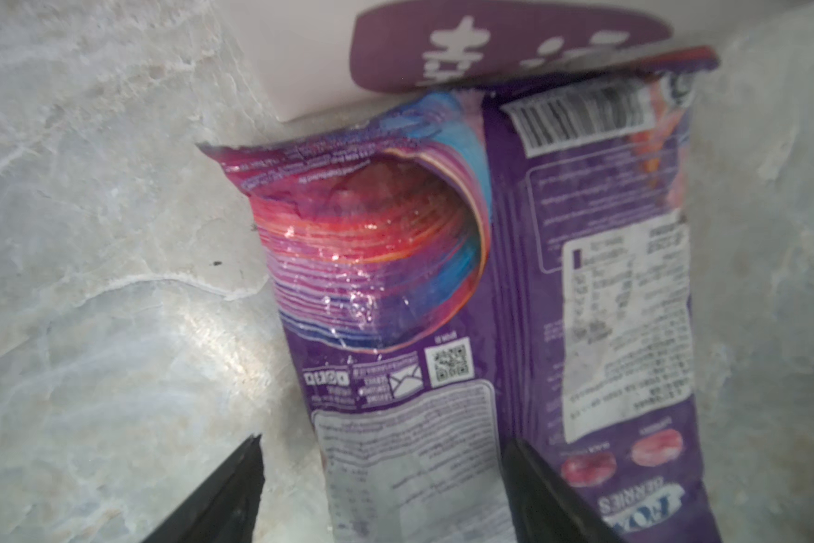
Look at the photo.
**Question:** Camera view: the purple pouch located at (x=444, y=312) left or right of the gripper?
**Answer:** Right.

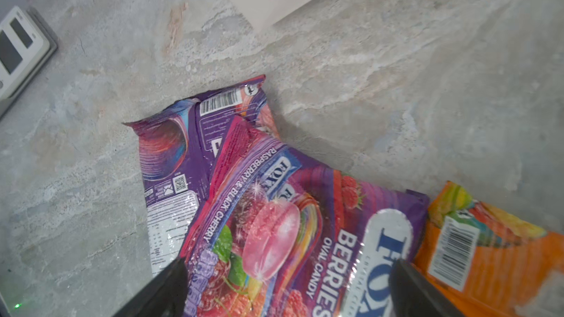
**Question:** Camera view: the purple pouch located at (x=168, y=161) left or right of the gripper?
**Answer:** Left.

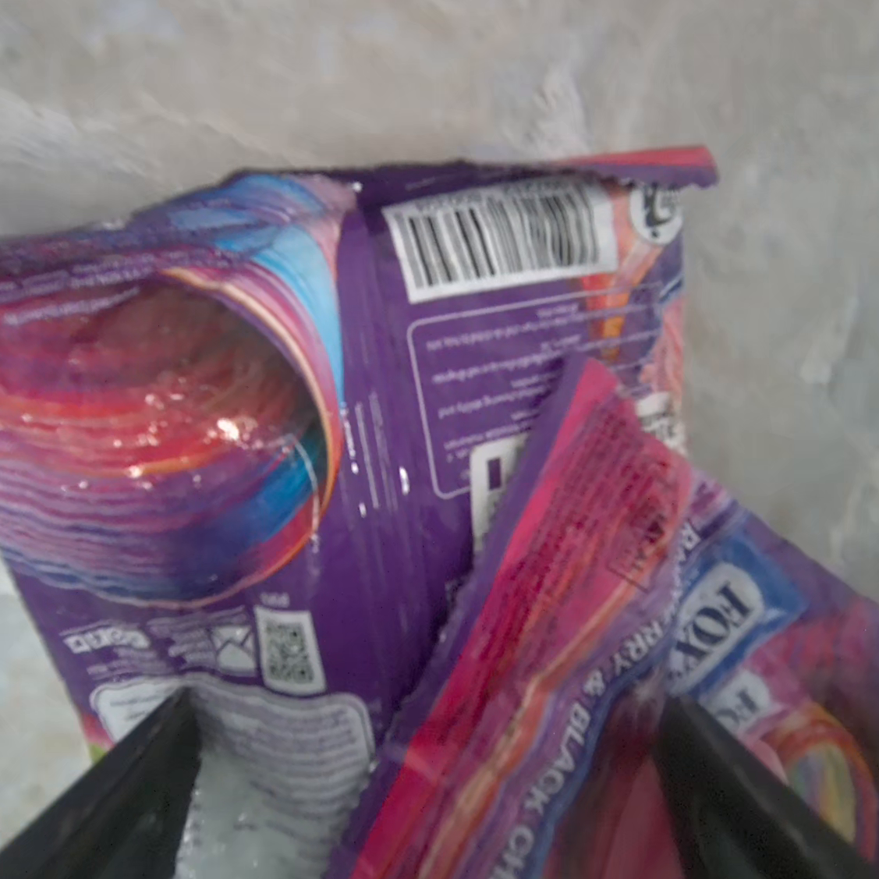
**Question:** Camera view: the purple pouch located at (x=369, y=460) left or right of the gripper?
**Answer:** Left.

